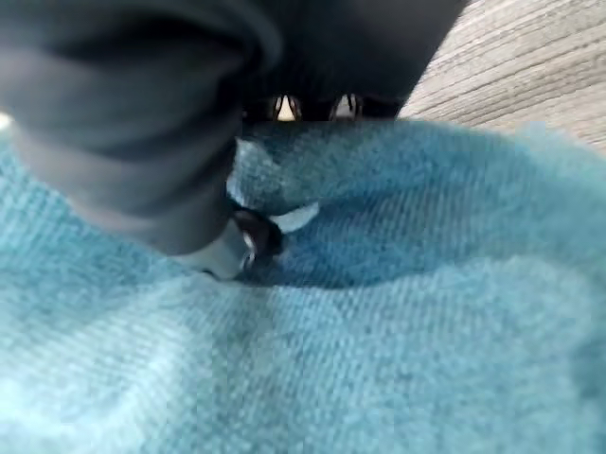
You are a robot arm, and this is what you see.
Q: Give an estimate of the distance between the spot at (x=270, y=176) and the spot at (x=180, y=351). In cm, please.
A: 6.1 cm
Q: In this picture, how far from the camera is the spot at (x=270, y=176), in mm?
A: 103 mm
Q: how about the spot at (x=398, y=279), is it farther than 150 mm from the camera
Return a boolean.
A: false
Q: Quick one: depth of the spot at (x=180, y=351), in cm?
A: 7.9 cm
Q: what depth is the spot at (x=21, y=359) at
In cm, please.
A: 8.0 cm
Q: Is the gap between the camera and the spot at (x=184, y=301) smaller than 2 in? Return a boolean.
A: false
